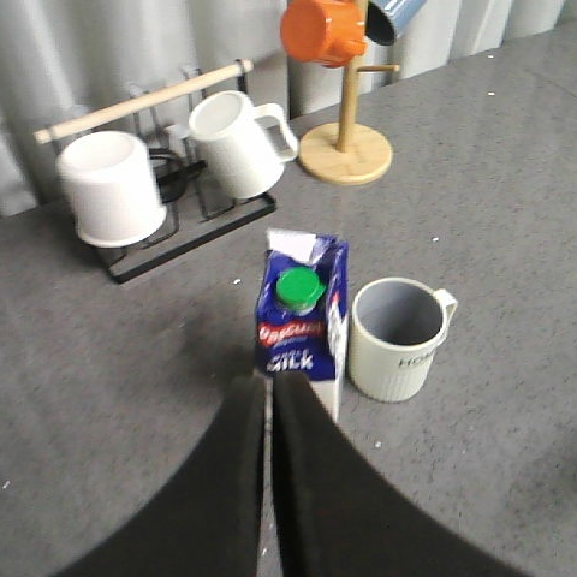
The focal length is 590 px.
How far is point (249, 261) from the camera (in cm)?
70.8
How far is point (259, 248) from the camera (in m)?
0.723
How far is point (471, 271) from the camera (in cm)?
68.5
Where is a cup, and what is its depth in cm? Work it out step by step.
Location: (399, 317)
Edge pixels: (372, 397), (413, 281)
Size in the image = √((413 - 372)² + (397 - 281)²) = 123 px
Real size ≈ 11.9 cm
Distance = focal length · real size / size in the image = 590 · 11.9 / 123 = 57.1 cm
